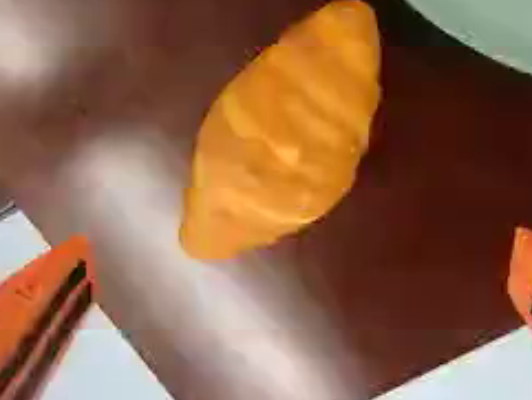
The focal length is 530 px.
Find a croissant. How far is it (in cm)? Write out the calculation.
Position in the image: (283, 140)
Edges: (230, 82), (343, 195)
Size in the image = √((343 − 230)² + (195 − 82)²) = 160 px
Physical size ≈ 6.6 cm
Depth = focal length × physical size / size in the image = 530 × 6.6 / 160 = 21.9 cm
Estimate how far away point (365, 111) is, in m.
0.214
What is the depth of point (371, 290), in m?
0.256
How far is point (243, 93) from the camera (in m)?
0.212
